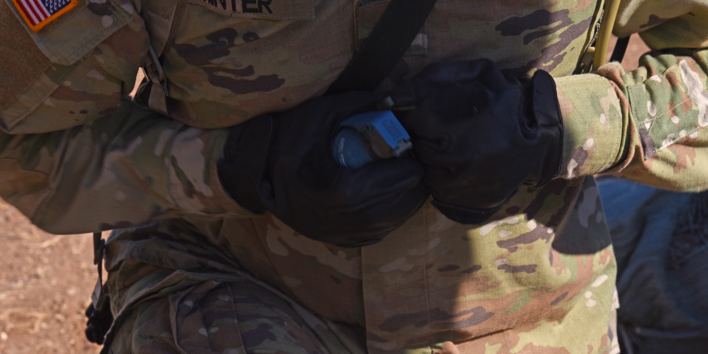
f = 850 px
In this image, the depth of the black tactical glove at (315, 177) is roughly 30.9 inches.
